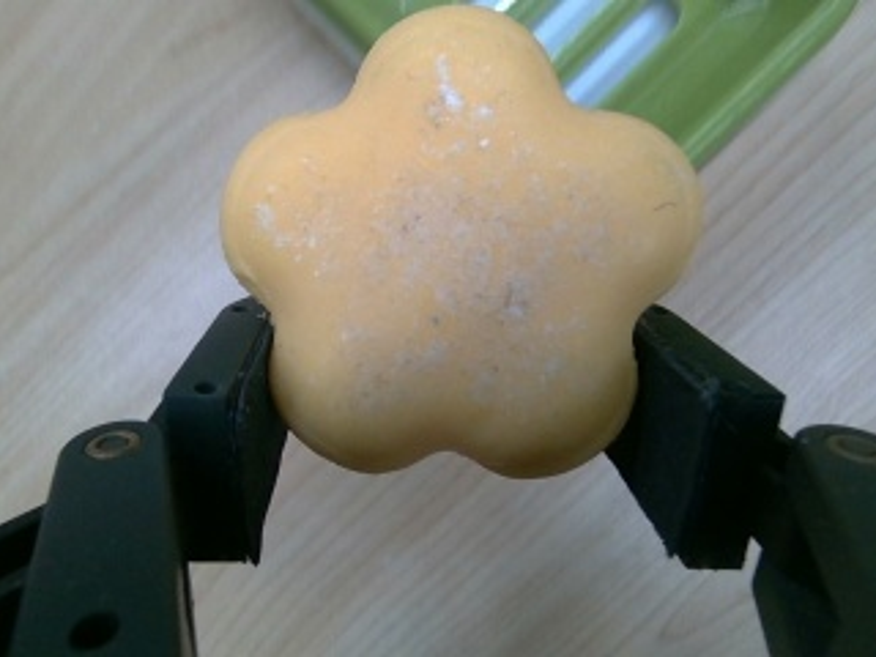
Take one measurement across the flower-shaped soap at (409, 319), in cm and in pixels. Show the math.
True span: about 5.8 cm
Endpoints: (312, 448), (572, 105)
Span in pixels = sqrt((572 - 312)^2 + (448 - 105)^2) = 430 px
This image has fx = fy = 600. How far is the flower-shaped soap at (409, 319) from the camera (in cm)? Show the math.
Depth = focal length * true span / span in pixels = 600 * 5.8 / 430 = 8.1 cm
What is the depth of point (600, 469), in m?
0.17
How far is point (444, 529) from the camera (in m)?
0.18
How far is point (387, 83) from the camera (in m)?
0.08
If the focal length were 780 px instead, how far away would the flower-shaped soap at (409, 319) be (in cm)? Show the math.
Depth = focal length * true span / span in pixels = 780 * 5.8 / 430 = 10.5 cm
